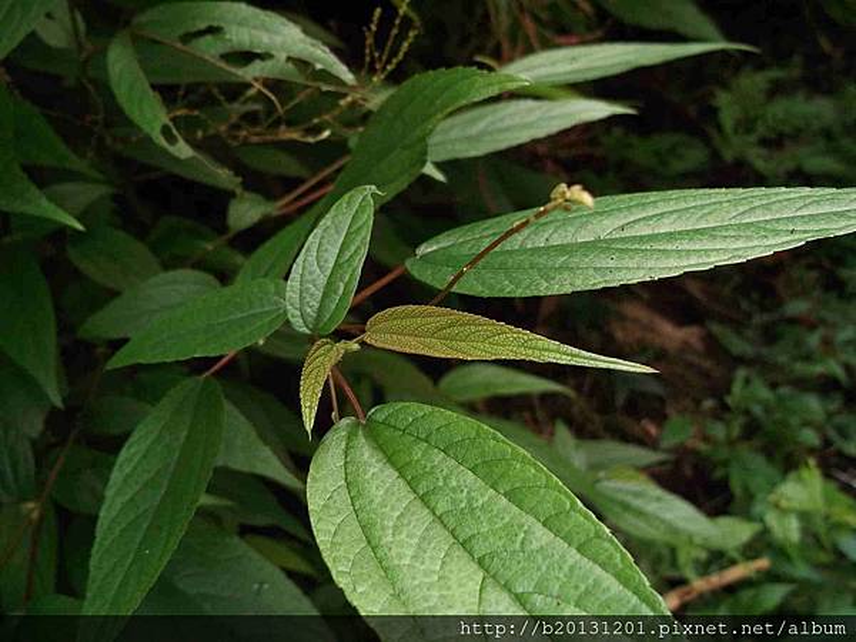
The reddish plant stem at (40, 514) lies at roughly 43.0 cm from the camera.
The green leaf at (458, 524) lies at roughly 25.2 cm from the camera.
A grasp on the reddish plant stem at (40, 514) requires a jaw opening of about 0.3 cm.
